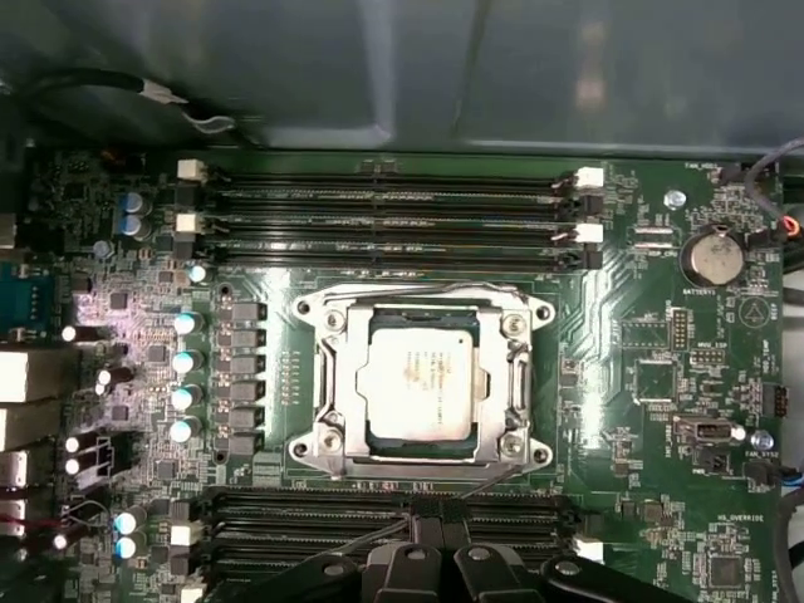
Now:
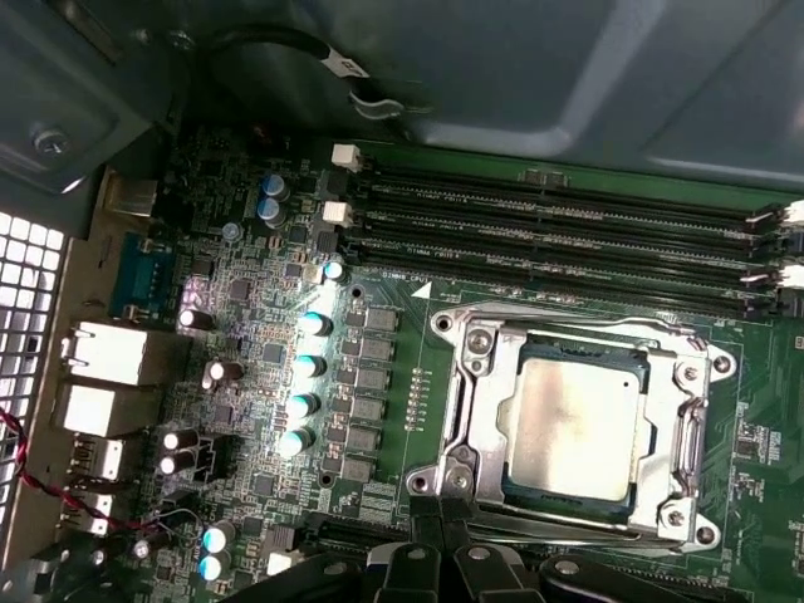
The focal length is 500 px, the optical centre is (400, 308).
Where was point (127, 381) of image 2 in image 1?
[14, 399]
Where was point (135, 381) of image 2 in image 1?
[22, 398]
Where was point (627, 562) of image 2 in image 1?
[479, 486]
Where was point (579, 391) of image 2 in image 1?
[423, 352]
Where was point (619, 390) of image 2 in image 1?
[456, 346]
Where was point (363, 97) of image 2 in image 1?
[195, 116]
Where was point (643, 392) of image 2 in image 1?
[476, 346]
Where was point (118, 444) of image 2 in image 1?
[22, 454]
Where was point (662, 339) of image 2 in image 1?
[491, 298]
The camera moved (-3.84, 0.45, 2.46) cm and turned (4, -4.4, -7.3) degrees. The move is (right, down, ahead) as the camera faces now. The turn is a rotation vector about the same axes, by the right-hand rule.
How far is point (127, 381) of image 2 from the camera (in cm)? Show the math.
Same point in image 1: (14, 399)
Lens distortion: small
With the camera's turn undone = (14, 399) rotated by (-4, 4.4, 7.3) degrees = (58, 384)
Shift in x = 58 - 127 = -69 px
Pixels from centre = 58 - 400 = -342 px
Depth = (focal length * move right - pixels from centre * move ahead) / shift = (500 * (-3.84) - (-342) * 2.46) / (-69) = (-1920 - (-841.32)) / (-69) = -1078.68 / (-69) = 15.6 cm
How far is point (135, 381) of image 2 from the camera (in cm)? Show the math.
Same point in image 1: (22, 398)
Lens distortion: small
With the camera's turn undone = (22, 398) rotated by (-4, 4.4, 7.3) degrees = (65, 384)
Shift in x = 65 - 135 = -70 px
Pixels from centre = 65 - 400 = -335 px
Depth = (focal length * move right - pixels from centre * move ahead) / shift = (500 * (-3.84) - (-335) * 2.46) / (-70) = (-1920 - (-824.1)) / (-70) = -1095.9 / (-70) = 15.7 cm
